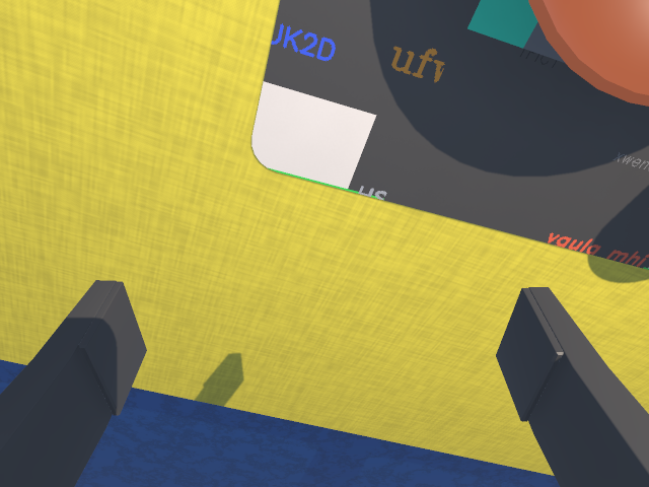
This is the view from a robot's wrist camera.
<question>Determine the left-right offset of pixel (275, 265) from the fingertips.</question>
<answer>Left 2.5 centimetres</answer>
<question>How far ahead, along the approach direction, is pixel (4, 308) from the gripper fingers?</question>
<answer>About 10.2 centimetres</answer>
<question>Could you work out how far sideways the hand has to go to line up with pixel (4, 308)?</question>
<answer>Left 17.5 centimetres</answer>
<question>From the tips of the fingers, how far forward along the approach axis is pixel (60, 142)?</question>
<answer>About 9.8 centimetres</answer>
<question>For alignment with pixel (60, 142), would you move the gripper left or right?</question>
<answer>Left</answer>
